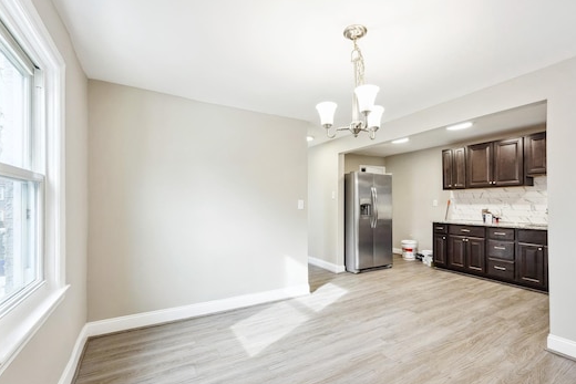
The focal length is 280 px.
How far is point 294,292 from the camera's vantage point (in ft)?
12.6

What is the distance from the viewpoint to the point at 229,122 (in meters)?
3.57

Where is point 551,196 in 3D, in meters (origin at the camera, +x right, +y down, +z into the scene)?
(2.33, 0.04, 2.34)

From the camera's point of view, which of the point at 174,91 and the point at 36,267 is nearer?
the point at 36,267

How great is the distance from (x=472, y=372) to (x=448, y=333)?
0.63 meters

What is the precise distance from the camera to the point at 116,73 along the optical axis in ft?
9.18

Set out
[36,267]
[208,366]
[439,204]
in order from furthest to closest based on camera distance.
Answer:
[439,204] → [208,366] → [36,267]

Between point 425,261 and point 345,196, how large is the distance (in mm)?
2149

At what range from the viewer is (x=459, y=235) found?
4754 mm

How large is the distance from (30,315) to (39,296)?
21cm

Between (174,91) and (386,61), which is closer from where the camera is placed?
(386,61)

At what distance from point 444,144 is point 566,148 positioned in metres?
3.40

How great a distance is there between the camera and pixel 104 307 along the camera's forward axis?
291 cm

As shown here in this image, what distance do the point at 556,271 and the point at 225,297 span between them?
3344 millimetres

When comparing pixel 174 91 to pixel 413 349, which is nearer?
pixel 413 349

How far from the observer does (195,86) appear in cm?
304

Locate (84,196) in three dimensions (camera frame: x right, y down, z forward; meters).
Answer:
(-1.87, 0.05, 2.75)

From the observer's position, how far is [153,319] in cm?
307

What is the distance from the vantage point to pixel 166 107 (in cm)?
323

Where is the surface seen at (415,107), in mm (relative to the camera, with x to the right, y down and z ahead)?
(1623, -1055, 3471)

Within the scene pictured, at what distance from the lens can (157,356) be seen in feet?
8.00

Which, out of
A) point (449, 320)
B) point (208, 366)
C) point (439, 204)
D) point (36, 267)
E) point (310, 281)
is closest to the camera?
point (36, 267)

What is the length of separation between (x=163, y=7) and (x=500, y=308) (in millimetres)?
4412
